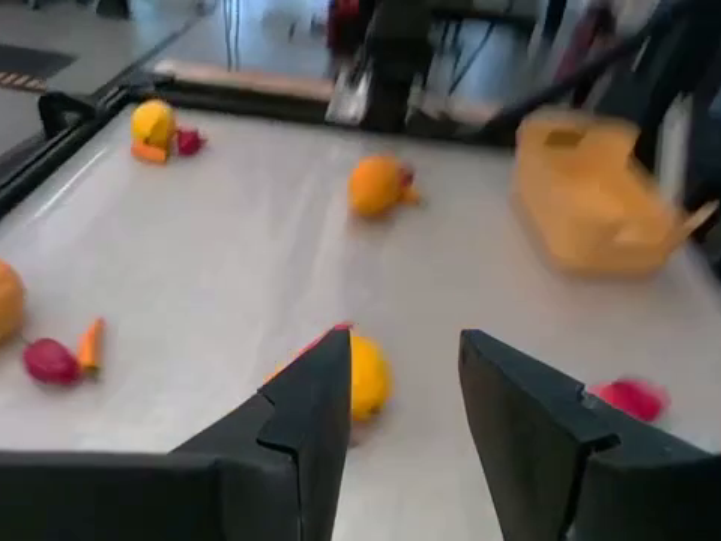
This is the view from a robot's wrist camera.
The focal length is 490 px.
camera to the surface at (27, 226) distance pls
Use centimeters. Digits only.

46.6

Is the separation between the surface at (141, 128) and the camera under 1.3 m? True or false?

True.

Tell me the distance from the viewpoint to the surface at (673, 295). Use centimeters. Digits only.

48.6

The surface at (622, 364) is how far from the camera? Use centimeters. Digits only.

40.8

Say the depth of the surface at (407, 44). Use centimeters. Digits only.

61.0

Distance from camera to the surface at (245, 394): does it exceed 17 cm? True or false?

True.

